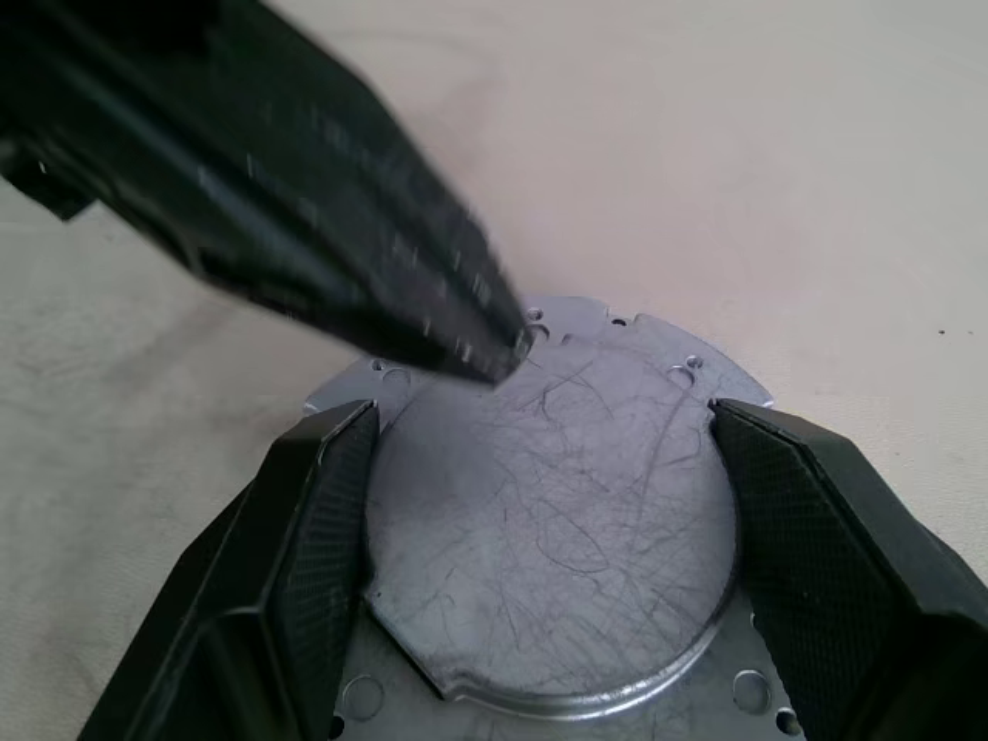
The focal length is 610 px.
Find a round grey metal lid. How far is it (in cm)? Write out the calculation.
Pixel: (550, 510)
Edge pixels: (375, 565), (720, 462)
Size in pixels = sqrt((720 - 375)**2 + (565 - 462)**2) = 360 px
Real size ~ 5.4 cm
Depth = focal length * real size / size in pixels = 610 * 5.4 / 360 = 9.2 cm
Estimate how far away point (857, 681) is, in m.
0.061
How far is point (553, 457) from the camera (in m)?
0.093
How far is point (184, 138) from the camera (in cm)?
6.8
